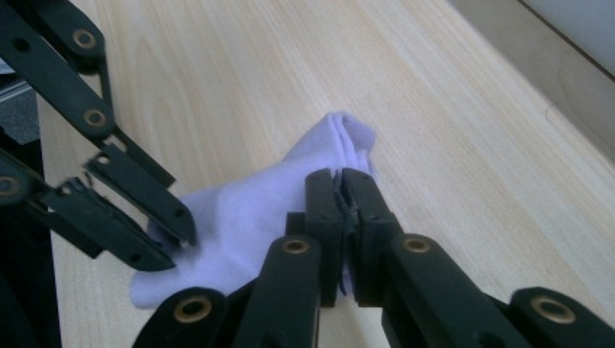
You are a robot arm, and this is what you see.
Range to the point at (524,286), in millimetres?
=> About 117 millimetres.
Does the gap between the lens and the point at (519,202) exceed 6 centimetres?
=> Yep.
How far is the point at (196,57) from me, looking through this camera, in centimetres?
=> 18.0 centimetres or so.
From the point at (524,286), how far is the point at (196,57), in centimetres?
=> Close to 19.2 centimetres.
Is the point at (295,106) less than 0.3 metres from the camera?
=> Yep.
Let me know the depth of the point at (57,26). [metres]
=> The depth is 0.083 metres.
